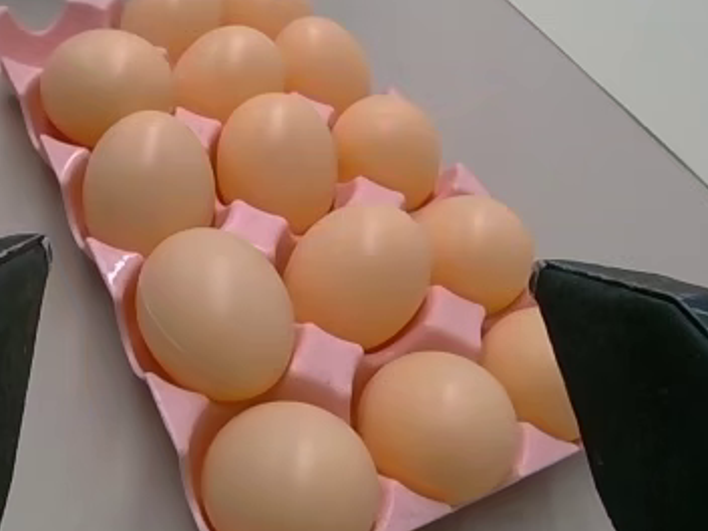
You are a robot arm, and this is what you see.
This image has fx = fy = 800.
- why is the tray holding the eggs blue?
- the tray is actually pink, not blue.
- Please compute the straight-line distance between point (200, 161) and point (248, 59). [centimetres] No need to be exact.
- 6 centimetres
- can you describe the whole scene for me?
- a pink tray filled with rows of smooth, light brown eggs sits at an angle on a gray surface. two dark gripper fingers poke in from the left and right sides. the top right corner shows a paler area past a straight diagonal edge.
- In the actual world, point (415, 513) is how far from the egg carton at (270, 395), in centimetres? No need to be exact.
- 5 centimetres
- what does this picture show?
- it shows a tray of light brown eggs on a plain grayish surface, with the dark fingers of a gripper at the left and right edges.
